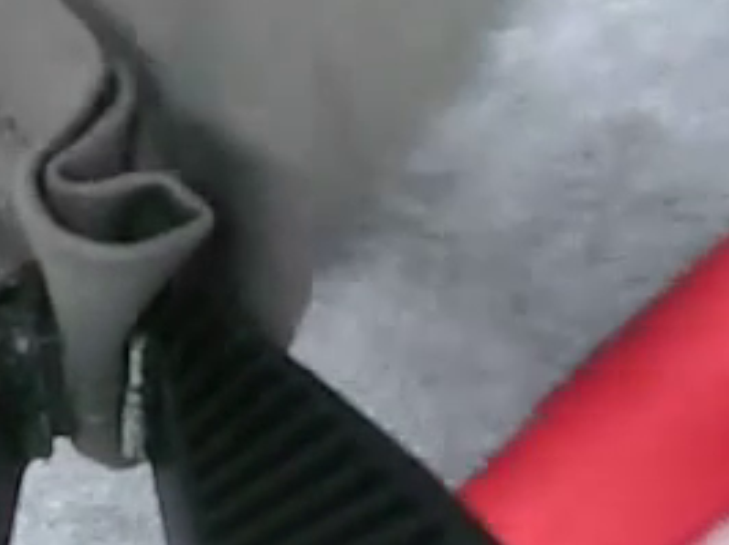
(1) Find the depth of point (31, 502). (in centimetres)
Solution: 16.8 cm
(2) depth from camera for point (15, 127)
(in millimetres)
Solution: 131 mm
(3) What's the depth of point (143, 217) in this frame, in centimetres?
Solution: 13.1 cm
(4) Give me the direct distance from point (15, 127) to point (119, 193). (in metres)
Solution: 0.015 m
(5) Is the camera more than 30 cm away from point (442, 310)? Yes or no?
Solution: no
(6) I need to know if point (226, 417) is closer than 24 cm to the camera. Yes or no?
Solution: yes
